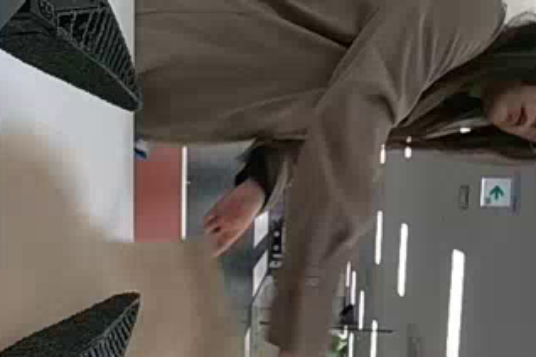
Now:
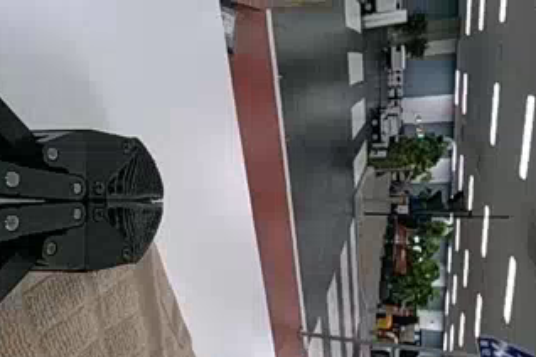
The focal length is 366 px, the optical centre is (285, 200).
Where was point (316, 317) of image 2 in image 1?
out of view
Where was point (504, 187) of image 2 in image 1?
[388, 303]
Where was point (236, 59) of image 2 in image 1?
[147, 163]
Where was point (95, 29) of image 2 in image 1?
[47, 150]
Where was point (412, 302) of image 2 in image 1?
out of view
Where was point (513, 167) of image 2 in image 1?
[392, 284]
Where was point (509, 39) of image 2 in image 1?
[387, 177]
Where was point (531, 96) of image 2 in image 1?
[404, 224]
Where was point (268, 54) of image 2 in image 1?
[179, 162]
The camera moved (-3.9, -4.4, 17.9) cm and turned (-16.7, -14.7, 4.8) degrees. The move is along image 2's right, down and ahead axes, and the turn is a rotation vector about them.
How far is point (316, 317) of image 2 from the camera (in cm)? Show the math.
Match in image 1: out of view, so can't triangulate
Estimated depth ~ 423.8 cm
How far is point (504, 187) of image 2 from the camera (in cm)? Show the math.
Match in image 1: (388, 303)
Lens distortion: small
With the camera's turn undone = (388, 303) rotated by (16.7, 14.7, -4.8) degrees = (499, 185)
Parallax in x = 499 - 504 = -5 px, too small to triangulate
Estimated depth ~ 675.4 cm
